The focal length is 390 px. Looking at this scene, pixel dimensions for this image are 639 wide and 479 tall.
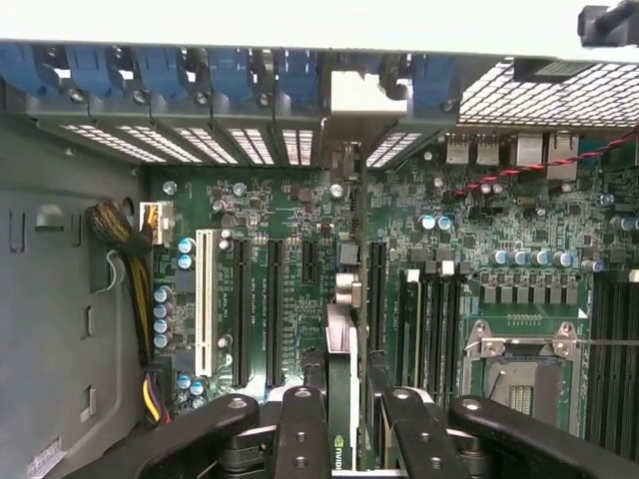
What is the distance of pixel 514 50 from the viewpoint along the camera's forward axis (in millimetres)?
90

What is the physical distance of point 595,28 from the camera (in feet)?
0.299

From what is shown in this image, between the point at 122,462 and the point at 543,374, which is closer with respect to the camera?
the point at 122,462

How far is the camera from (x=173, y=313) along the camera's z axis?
237 mm

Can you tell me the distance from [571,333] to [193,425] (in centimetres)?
24.7

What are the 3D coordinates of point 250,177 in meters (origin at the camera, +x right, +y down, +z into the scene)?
(-0.041, -0.041, 0.237)

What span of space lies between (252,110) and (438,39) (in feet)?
0.209

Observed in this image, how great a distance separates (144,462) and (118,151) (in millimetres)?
151

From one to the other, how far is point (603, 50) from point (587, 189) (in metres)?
0.182

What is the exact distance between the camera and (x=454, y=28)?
0.089m

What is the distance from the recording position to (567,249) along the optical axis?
0.245m

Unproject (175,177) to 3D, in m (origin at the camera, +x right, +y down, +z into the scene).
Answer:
(-0.086, -0.040, 0.235)

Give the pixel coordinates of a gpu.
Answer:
(339, 400)

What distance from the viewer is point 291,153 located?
7.57 inches

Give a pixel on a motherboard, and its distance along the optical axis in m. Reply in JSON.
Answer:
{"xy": [301, 230], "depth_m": 0.239}

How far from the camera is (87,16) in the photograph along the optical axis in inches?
3.38

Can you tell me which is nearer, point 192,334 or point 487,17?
point 487,17

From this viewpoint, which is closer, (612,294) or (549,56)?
(549,56)

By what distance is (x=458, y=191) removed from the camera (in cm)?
24.0
